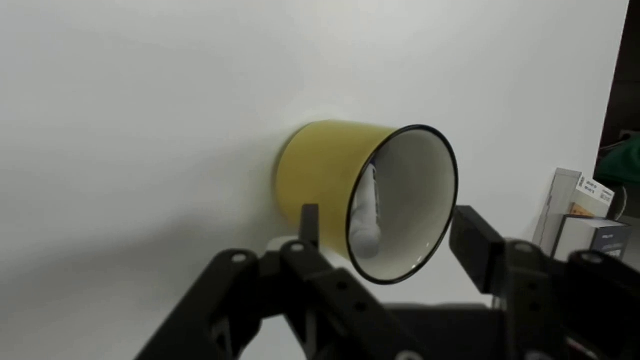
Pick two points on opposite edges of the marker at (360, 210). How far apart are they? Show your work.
Real size ≈ 1.3 cm
Opposite edges: (351, 210), (377, 210)
Apparent size = 377 − 351 = 26 px
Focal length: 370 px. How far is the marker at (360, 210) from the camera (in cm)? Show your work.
Distance = focal length × real size ÷ apparent size = 370 × 1.3 ÷ 26 = 18.5 cm
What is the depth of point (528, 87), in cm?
43.9
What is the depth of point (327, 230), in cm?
19.7
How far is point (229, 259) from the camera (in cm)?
11.4
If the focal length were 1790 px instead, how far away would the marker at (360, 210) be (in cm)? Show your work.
Distance = focal length × real size ÷ apparent size = 1790 × 1.3 ÷ 26 = 89.5 cm
